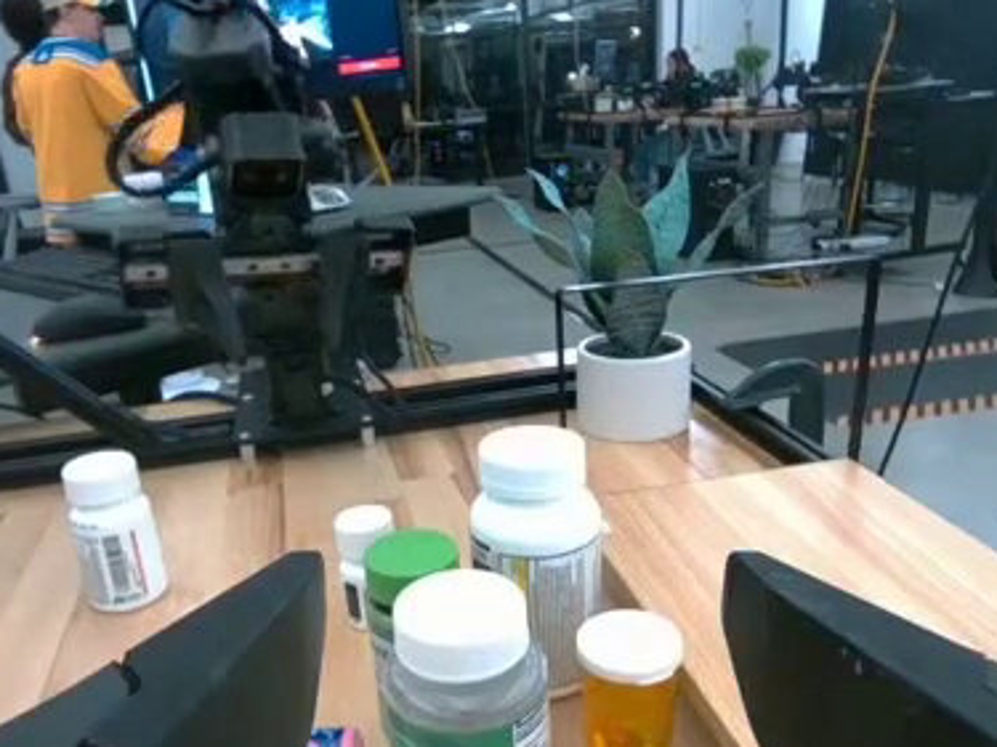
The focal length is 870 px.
Query: Let's figure out how wide the bottle seen at (126, 580) is.
Result: Approximately 4.6 cm
Query: In the real world, how long is the bottle seen at (126, 580)?
Result: Approximately 10.2 cm
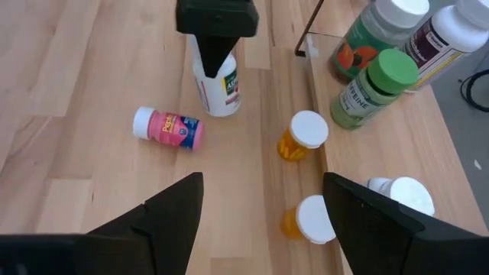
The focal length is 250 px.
Query: Let's figure out how wide the pink bottle seen at (176, 130) is.
Result: Approximately 3.6 cm
Query: In the real world, how long is the pink bottle seen at (176, 130)?
Result: Approximately 7.8 cm
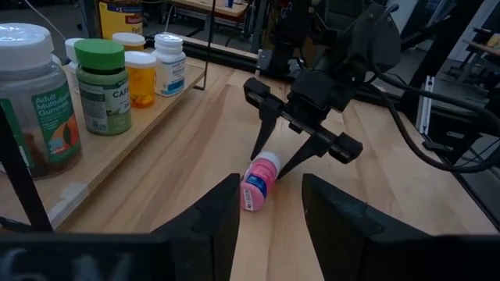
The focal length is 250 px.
Query: Let's figure out how wide the small bottle seen at (261, 175) is.
Result: Approximately 3.5 cm
